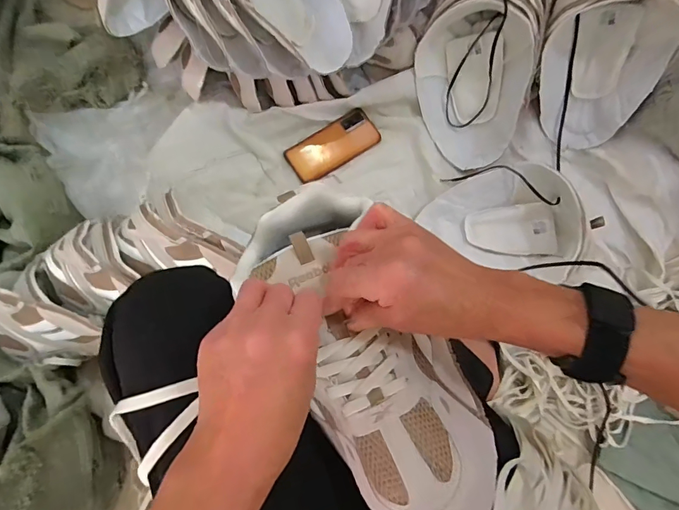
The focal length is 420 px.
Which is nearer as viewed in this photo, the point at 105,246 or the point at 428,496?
the point at 428,496

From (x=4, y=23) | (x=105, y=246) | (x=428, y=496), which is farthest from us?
(x=4, y=23)

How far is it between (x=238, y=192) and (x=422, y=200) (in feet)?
1.035

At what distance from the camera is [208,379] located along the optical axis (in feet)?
0.758

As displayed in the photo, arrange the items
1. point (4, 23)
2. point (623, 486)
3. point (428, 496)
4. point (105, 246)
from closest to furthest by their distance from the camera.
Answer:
1. point (428, 496)
2. point (105, 246)
3. point (623, 486)
4. point (4, 23)

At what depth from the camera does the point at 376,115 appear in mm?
761

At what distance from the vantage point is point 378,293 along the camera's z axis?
25.4 centimetres

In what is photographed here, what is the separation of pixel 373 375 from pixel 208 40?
1.900 ft

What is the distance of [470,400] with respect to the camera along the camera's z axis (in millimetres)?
315

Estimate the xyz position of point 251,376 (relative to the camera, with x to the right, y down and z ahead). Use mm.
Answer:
(-45, 62, 219)

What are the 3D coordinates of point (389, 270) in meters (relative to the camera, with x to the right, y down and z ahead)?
(0.030, 0.009, 0.247)

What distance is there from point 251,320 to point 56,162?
0.645m

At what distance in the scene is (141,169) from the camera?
69.6cm

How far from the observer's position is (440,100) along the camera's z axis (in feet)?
2.412

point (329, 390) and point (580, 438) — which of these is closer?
point (329, 390)

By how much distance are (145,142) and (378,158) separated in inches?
15.46

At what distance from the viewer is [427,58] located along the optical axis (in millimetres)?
715

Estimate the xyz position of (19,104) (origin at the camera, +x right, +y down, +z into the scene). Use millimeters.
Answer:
(-505, -238, 674)

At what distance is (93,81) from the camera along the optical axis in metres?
0.758

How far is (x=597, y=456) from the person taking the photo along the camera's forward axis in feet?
2.025

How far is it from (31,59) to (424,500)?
89.2cm

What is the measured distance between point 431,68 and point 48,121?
0.659m
